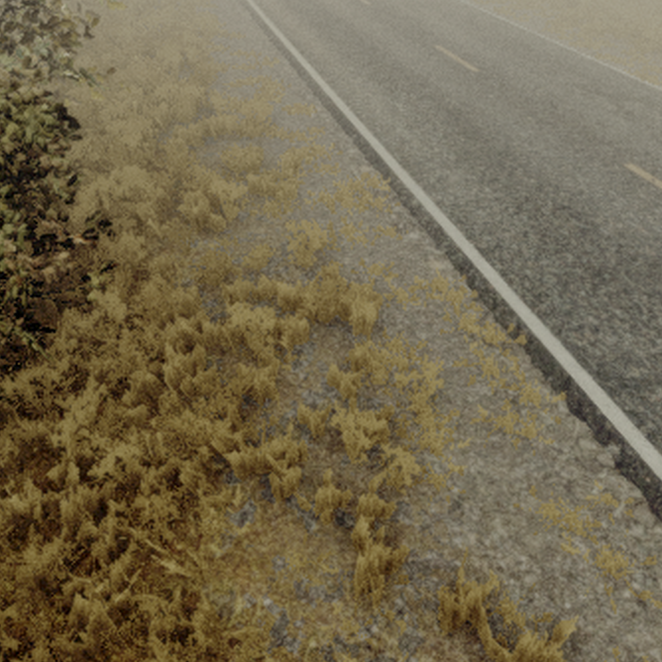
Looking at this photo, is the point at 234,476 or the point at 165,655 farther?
the point at 234,476

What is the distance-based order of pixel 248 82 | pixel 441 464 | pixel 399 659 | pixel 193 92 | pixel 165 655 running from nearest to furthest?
pixel 165 655 → pixel 399 659 → pixel 441 464 → pixel 193 92 → pixel 248 82

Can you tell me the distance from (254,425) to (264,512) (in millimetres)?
821

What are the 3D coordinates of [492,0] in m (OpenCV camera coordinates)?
(5.75, -11.83, 21.80)

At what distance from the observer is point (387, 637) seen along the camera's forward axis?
4794 mm

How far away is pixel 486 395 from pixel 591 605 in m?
2.08

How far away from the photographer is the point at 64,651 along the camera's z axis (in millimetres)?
4514

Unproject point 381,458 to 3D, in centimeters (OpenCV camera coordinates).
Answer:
(43, 110, 596)

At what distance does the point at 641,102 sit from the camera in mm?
13137

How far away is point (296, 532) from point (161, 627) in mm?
1226

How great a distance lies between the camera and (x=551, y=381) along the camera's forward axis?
268 inches

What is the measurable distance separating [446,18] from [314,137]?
387 inches

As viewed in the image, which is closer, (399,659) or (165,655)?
(165,655)

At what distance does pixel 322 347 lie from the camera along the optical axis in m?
7.05

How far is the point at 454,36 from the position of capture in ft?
54.8

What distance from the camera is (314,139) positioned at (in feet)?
37.7

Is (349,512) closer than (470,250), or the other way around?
(349,512)

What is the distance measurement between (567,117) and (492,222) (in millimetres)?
4624

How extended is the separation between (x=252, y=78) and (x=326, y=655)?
1258 cm

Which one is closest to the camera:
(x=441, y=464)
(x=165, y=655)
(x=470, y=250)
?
(x=165, y=655)

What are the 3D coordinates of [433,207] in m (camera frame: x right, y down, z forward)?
(1.48, -1.86, 9.33)

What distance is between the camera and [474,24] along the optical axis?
18008mm

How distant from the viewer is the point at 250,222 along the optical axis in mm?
9033
